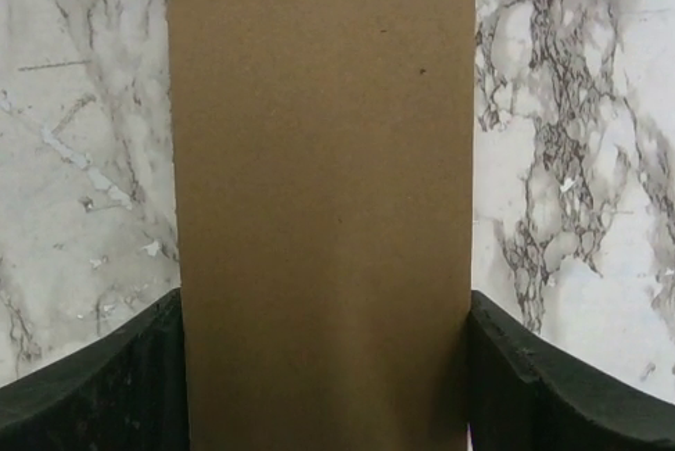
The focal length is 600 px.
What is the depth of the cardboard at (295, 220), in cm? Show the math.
Real size ≈ 5.8 cm
Endpoints: (179, 220), (470, 220)
Size in the image = 470 - 179 = 291 px
Depth = focal length × real size / size in the image = 600 × 5.8 / 291 = 12.0 cm
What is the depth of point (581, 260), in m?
0.341
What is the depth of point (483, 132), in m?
0.319
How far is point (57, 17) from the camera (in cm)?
27.6
